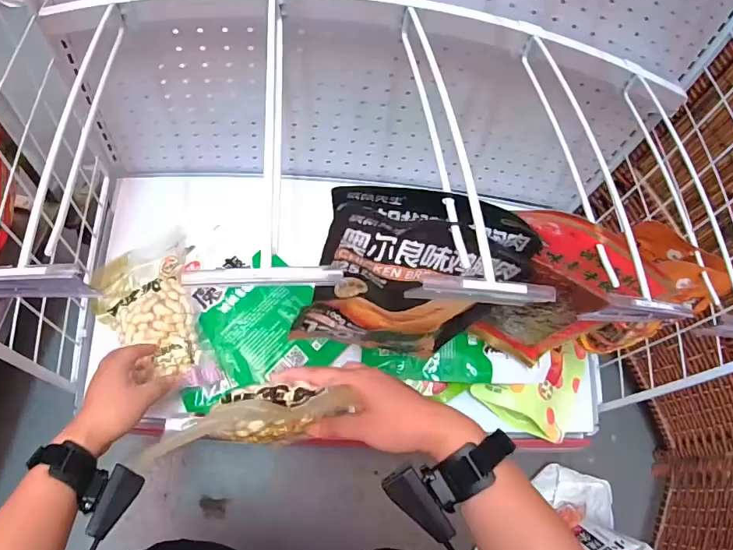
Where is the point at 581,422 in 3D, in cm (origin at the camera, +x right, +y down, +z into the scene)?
(30.9, 18.5, 59.7)

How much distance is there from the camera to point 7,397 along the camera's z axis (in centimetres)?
61.6

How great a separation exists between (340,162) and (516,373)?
358mm

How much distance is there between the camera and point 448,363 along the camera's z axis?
573 mm

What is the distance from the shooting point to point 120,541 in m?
0.550

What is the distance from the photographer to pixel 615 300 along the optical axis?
0.914 ft

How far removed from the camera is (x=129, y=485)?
33.8 cm

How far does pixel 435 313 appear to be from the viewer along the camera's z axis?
1.264ft

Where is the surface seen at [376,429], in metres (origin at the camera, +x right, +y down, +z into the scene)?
(0.010, 0.117, 0.355)

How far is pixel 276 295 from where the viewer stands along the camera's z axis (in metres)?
0.574

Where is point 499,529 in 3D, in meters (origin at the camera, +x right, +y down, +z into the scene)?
(0.103, 0.172, 0.297)

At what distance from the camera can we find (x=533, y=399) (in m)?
0.569

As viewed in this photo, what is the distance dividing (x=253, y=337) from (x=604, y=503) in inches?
26.45

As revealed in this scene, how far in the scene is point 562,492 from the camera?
691 millimetres

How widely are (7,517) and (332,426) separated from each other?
266mm

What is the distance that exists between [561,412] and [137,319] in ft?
1.786

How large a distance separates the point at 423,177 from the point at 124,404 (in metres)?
0.494

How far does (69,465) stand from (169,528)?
14.26 inches
